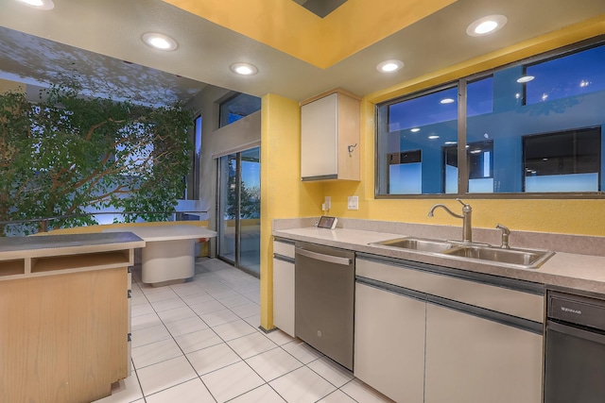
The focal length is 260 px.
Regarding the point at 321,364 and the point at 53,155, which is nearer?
the point at 321,364

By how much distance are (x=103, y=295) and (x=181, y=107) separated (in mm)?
5101

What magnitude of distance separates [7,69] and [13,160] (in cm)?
173

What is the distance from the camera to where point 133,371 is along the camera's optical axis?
6.24 ft

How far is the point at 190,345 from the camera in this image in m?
2.26

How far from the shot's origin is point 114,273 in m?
1.67

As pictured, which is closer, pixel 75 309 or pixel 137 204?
pixel 75 309

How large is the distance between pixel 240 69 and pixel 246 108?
10.2 feet

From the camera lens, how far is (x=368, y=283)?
1.68 m

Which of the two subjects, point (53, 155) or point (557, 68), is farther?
point (53, 155)

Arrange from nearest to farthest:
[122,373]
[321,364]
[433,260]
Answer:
[433,260], [122,373], [321,364]

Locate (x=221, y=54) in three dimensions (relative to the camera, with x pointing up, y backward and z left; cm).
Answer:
(101, -180, 56)

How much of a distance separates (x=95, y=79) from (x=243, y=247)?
4124 mm

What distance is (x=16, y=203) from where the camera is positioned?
4.13 meters

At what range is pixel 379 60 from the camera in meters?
1.89

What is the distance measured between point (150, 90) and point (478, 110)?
5.83 metres

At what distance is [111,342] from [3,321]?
526 mm

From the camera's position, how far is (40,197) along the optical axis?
4.27 meters

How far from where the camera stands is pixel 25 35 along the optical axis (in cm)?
354

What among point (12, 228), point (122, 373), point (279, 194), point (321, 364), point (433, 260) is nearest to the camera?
point (433, 260)

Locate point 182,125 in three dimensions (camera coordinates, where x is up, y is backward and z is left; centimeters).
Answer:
(165, -564, 258)

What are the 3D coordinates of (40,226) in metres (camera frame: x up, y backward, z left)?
(-0.40, -4.25, 4.27)

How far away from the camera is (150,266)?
367 cm
